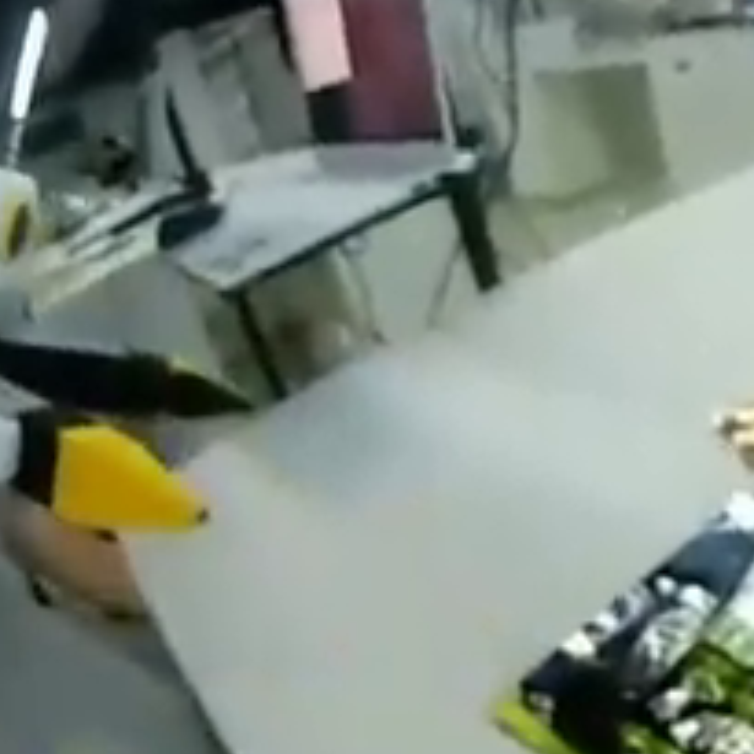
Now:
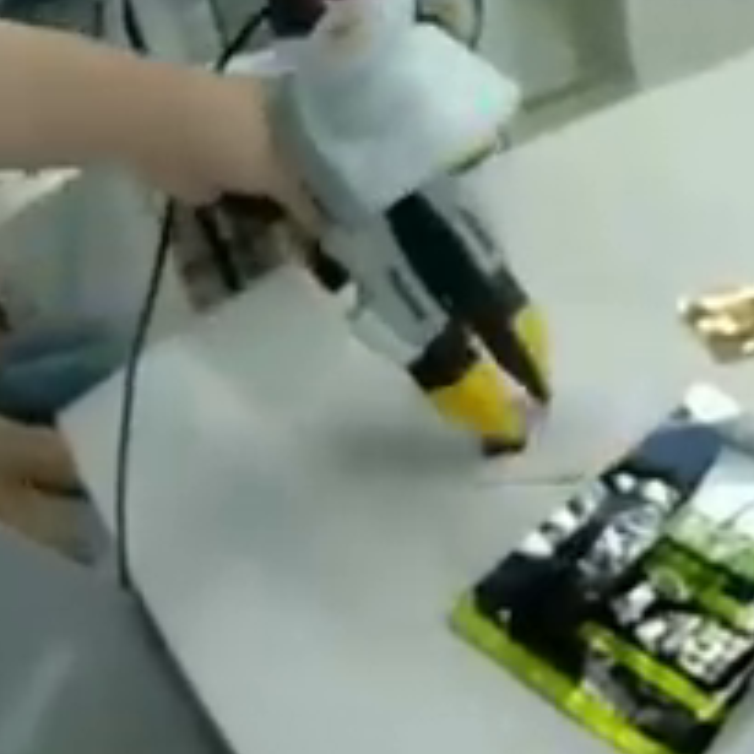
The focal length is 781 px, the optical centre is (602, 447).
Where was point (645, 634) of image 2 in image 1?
[679, 732]
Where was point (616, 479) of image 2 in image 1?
[656, 583]
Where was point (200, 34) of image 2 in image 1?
[239, 128]
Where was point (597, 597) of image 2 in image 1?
[635, 697]
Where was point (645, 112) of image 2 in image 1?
[675, 224]
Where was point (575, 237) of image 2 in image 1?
[612, 347]
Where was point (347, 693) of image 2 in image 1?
out of view
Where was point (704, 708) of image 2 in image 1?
out of view
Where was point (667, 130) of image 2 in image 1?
[699, 237]
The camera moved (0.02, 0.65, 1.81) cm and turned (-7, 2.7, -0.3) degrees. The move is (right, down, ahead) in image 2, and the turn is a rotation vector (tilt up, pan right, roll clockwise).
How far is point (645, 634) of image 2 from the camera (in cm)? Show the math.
Same point in image 1: (679, 732)
Lens distortion: too large to triangulate
Depth ≈ 26.7 cm
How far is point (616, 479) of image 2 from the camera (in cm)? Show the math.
Same point in image 1: (656, 583)
Lens distortion: small
Corrected for the turn = (656, 583) rotated by (7, -2.7, 0.3) degrees = (618, 486)
Disparity in y = 486 - 479 = 7 px, too small to triangulate
Depth ≈ 33.1 cm
